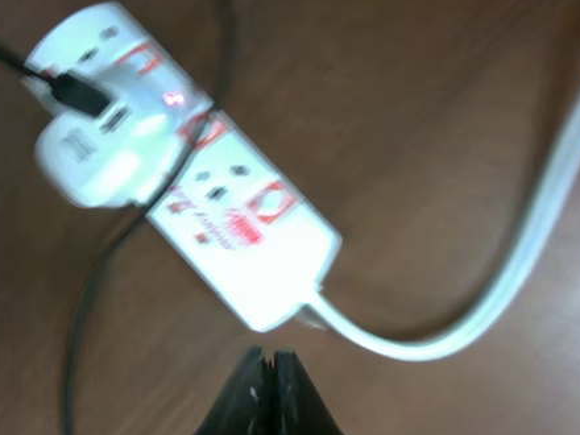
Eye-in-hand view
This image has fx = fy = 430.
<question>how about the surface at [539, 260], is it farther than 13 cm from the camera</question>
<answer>yes</answer>
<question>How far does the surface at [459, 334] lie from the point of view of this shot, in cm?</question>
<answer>22.4 cm</answer>
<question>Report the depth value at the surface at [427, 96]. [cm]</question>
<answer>23.6 cm</answer>
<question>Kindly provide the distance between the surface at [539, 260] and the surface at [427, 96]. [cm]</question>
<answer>10.4 cm</answer>
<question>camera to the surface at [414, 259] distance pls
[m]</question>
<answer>0.235 m</answer>
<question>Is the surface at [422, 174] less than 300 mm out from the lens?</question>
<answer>yes</answer>
